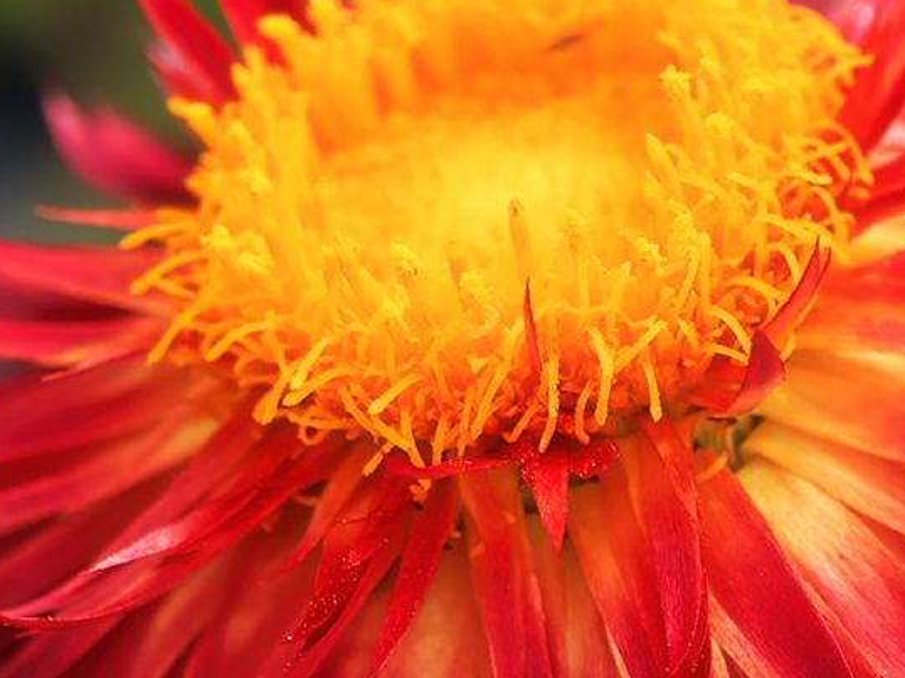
- camera depth of the flower disc florets at x=513, y=185: 110 mm
